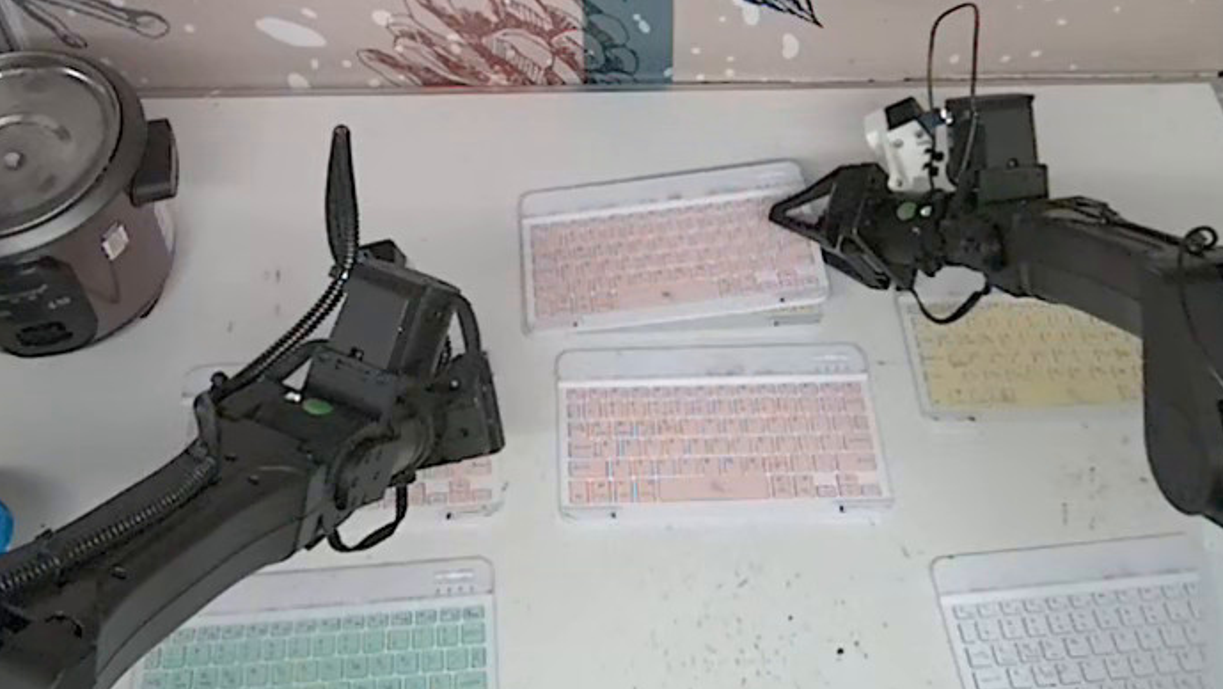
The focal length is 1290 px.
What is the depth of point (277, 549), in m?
0.612
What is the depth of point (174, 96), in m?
1.242
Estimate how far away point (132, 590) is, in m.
0.506
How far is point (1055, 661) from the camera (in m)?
0.881
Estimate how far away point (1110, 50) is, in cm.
124.9
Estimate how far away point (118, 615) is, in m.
0.495
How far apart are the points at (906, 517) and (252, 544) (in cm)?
54.4
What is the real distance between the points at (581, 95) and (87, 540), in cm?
81.9
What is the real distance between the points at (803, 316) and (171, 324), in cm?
52.2
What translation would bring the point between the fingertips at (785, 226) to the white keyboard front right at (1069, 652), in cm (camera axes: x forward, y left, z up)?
-19.4, -16.3, -28.8
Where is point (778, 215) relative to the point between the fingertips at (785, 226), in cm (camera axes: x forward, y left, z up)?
-2.8, 1.0, 0.9
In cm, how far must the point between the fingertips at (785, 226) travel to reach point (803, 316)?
7.7
